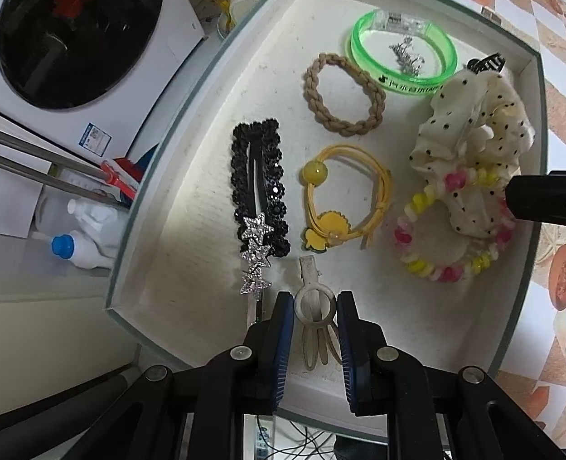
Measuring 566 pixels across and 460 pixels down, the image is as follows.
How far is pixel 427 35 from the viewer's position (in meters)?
0.152

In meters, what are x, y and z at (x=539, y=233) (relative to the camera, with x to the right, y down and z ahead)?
(0.137, 0.002, 0.104)

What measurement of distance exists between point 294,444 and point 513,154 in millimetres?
866

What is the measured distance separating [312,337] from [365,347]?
46 millimetres

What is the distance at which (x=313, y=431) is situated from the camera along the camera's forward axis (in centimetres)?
64.5

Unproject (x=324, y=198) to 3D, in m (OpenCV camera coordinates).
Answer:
(0.023, -0.017, 0.151)

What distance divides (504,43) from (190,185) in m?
0.262

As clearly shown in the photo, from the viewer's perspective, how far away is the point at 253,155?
6.04 inches

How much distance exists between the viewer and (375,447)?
0.857 ft

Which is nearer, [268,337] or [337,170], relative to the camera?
[268,337]

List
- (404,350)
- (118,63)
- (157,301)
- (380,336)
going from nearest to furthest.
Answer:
1. (380,336)
2. (404,350)
3. (157,301)
4. (118,63)

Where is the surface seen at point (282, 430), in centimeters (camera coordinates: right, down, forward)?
(-1.9, 57.6, 65.5)

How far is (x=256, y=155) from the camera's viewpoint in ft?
0.502

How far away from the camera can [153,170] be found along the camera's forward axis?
0.138 m

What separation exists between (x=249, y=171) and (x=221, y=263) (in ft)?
0.176

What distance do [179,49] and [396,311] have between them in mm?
986

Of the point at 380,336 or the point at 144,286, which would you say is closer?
the point at 380,336

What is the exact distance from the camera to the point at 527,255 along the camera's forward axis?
0.354ft

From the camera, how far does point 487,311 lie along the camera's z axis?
13.0 cm

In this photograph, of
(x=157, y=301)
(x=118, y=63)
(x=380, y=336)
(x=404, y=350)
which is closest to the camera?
(x=380, y=336)

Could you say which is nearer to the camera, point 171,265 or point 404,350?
point 404,350

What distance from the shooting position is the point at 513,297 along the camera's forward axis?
10.9cm

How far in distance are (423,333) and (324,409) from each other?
70 millimetres
